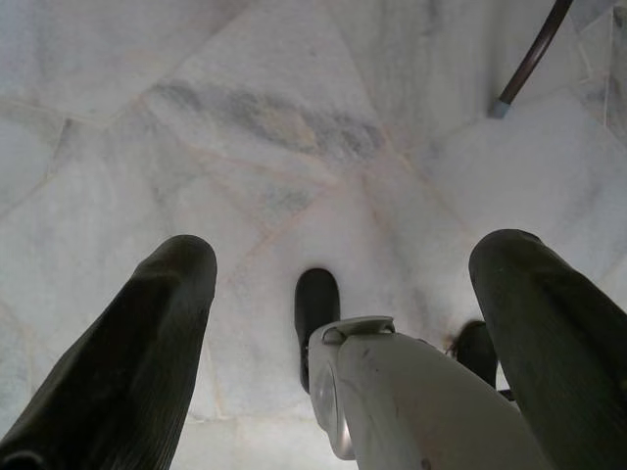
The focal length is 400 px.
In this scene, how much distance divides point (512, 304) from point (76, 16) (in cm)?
77.6

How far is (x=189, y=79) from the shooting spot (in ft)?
2.03

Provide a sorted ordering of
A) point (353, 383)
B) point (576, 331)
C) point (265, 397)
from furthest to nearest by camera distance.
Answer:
point (265, 397) → point (353, 383) → point (576, 331)

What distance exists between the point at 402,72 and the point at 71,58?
523mm

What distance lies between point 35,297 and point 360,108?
0.58 metres

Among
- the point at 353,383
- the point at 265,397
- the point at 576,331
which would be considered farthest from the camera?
the point at 265,397

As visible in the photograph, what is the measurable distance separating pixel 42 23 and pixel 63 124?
0.17 metres

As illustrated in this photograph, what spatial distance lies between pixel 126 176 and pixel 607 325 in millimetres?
655

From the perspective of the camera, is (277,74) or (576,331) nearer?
(576,331)

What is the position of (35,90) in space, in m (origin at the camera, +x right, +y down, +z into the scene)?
(-0.442, -0.227, 0.619)

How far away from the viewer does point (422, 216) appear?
2.023 feet

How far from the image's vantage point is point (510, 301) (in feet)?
0.28

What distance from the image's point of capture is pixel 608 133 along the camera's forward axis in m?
0.63

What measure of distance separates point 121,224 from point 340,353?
470 mm

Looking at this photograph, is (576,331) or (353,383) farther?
(353,383)

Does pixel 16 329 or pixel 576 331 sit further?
pixel 16 329

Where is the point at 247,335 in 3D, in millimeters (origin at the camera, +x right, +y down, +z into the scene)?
(-106, 153, 604)

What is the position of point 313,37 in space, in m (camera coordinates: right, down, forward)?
(-0.004, -0.312, 0.626)

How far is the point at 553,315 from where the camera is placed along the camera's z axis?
7.0 cm

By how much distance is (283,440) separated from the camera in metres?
0.60

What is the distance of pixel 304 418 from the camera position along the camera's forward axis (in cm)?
59.9

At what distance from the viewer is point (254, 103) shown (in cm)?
61.9

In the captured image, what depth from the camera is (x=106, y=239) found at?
0.61 m
